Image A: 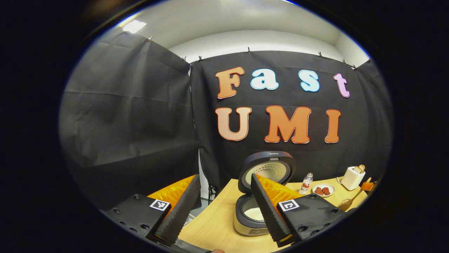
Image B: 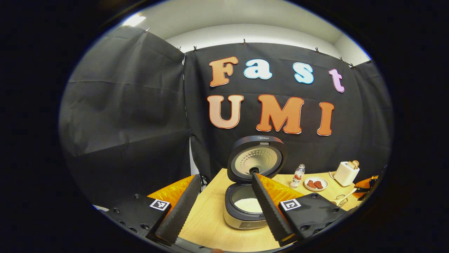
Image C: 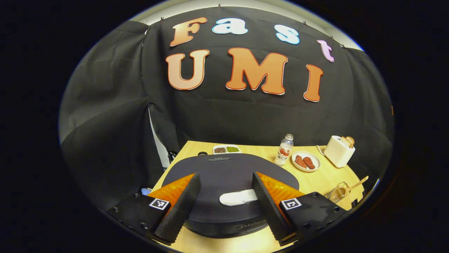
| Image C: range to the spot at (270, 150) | 0.664 meters. |
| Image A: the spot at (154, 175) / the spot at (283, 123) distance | 0.974 meters. |
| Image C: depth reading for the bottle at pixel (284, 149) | 0.452 meters. |
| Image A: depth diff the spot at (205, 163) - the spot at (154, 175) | 0.474 meters. |
